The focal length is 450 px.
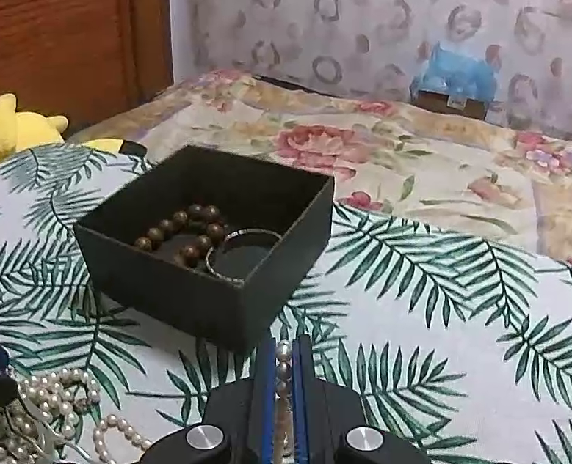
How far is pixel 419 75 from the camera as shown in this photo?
1953mm

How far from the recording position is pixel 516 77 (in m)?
1.754

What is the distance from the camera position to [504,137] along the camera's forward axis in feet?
4.101

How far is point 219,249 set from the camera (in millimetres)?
329

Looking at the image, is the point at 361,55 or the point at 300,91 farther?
the point at 361,55

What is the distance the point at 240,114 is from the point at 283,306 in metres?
1.132

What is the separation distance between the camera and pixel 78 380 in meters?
0.233

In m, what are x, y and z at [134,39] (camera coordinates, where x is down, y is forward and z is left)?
(-0.640, 1.343, 0.501)

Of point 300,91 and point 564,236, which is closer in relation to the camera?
point 564,236

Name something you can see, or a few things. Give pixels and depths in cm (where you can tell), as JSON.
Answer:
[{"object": "black open box", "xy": [212, 242], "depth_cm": 33.0}, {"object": "pearl necklace", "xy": [282, 389]}]

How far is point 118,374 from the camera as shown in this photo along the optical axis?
24.1 centimetres

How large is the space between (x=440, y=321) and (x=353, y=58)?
1.977 meters

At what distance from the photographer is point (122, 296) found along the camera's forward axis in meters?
0.281

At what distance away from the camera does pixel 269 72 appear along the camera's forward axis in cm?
222.4

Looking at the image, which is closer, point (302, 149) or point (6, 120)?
point (6, 120)

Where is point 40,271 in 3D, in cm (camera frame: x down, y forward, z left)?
(3.0, 31.2, 19.0)

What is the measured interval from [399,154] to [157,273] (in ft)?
3.290

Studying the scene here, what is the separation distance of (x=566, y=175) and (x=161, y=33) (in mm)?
2026
